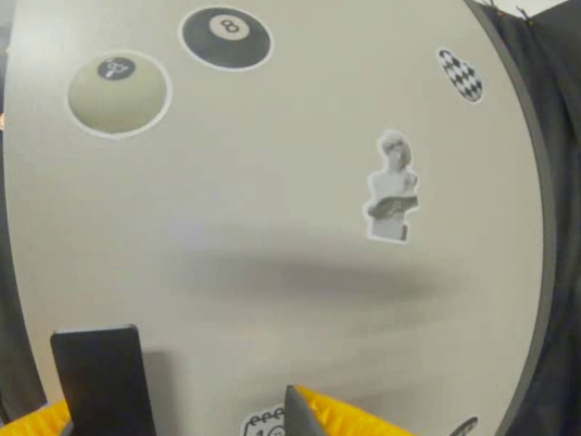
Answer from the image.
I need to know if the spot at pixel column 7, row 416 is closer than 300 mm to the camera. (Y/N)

N

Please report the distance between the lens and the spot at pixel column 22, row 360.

Roughly 553 mm from the viewpoint.

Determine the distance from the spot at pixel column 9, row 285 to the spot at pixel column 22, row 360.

Approximately 202 mm.

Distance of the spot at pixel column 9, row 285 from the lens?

It's about 569 mm away.

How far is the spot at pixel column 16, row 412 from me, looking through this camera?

I'd say 523 mm.

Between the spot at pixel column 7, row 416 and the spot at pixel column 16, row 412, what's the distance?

Straight line: 38 mm.

